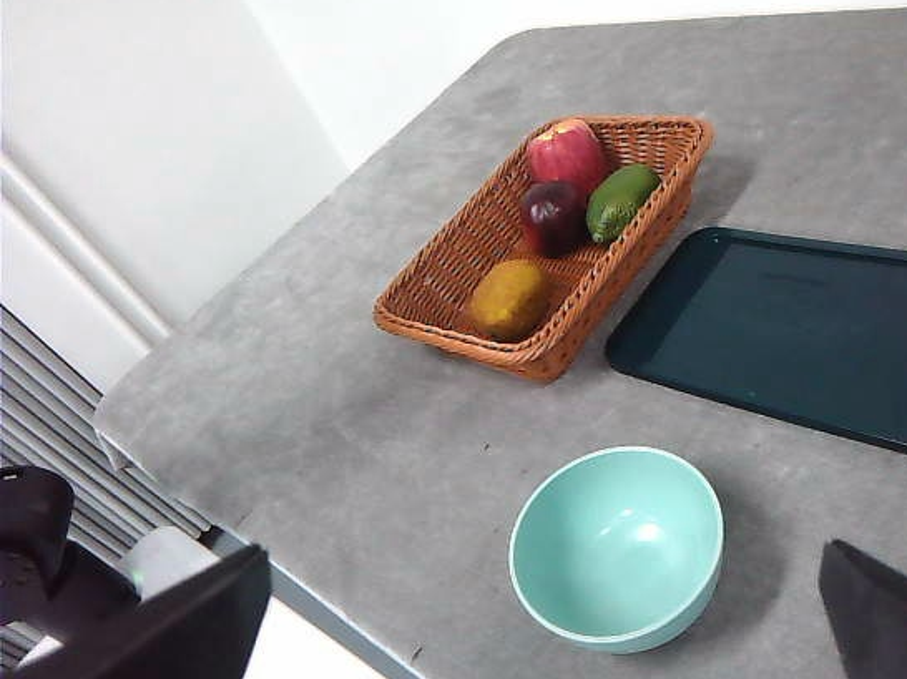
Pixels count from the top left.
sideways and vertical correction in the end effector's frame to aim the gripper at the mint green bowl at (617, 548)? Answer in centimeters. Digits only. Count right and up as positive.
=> +4.4, -18.6
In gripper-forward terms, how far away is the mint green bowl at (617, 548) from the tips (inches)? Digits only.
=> 11.3
